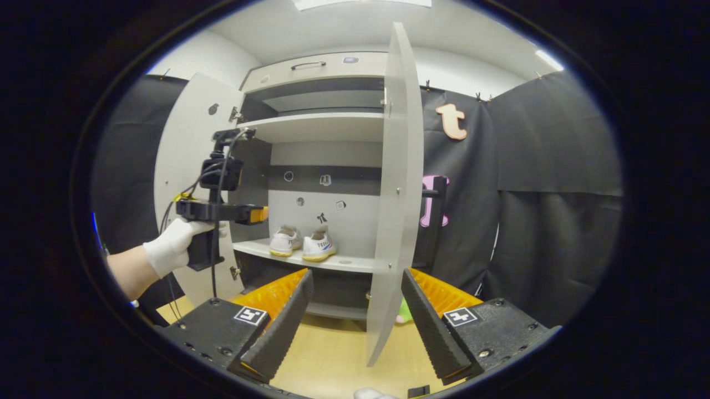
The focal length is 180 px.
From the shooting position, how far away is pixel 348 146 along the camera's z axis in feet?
2.223

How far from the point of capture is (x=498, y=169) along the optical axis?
0.771 m

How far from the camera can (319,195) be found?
71.3cm

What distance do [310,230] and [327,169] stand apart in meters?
0.302

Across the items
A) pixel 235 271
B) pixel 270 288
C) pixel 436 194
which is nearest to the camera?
pixel 270 288

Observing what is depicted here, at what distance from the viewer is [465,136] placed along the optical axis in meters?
0.816

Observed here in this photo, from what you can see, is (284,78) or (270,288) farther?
(284,78)

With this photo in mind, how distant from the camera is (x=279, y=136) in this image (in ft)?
1.893

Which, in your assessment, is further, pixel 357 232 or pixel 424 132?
pixel 424 132

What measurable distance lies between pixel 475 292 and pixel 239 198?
59.81 inches

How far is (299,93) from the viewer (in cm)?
48.3

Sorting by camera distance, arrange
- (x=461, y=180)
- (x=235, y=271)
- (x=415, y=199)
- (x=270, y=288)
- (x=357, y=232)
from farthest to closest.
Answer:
(x=461, y=180) → (x=357, y=232) → (x=235, y=271) → (x=415, y=199) → (x=270, y=288)

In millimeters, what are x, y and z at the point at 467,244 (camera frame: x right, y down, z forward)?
(669, 274, 881)

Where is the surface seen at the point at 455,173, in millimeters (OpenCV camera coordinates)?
(548, -186, 857)

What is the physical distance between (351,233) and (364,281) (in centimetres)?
23.5

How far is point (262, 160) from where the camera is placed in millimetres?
636

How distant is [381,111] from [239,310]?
30.59 inches

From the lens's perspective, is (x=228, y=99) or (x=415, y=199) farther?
(x=228, y=99)

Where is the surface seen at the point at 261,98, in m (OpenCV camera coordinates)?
(-0.341, -0.432, 0.469)

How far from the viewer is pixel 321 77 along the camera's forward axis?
0.384m

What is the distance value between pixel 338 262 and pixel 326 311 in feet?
0.683

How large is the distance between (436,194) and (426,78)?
1189mm

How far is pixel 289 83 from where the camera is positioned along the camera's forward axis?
1.306 ft
